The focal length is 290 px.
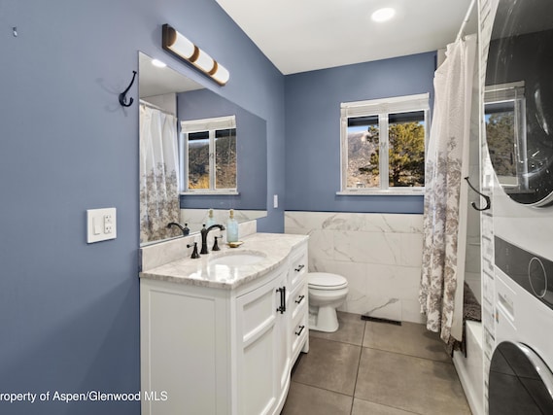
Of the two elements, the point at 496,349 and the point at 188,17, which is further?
the point at 188,17

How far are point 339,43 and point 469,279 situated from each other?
214 centimetres

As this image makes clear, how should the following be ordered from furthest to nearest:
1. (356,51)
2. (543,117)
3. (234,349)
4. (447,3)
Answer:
(356,51) > (447,3) > (234,349) > (543,117)

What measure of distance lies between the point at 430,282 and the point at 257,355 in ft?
4.88

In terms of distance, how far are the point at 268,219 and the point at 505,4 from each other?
7.19ft

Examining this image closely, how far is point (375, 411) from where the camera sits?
1.66 m

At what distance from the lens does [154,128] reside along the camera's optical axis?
56.6 inches

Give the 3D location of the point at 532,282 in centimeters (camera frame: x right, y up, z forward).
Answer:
(62, -18, 73)

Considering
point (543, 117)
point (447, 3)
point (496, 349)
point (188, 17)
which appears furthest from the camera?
point (447, 3)

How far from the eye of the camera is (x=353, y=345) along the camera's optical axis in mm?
2355

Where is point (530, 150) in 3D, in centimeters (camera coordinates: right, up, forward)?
(61, 14, 72)

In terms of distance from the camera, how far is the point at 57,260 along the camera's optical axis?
0.97 metres

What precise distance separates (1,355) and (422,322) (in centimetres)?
296

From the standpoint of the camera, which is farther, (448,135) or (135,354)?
(448,135)

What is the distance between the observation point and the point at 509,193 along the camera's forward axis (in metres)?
0.85

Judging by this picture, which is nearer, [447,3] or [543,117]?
[543,117]

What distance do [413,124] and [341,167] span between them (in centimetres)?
76

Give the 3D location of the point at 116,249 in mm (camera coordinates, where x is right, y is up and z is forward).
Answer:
(-679, -177, 1194)

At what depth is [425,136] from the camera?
2777mm

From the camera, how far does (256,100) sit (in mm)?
2535

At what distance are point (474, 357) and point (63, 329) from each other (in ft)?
6.69

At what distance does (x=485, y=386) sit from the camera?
3.74 feet

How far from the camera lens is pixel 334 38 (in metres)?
2.42
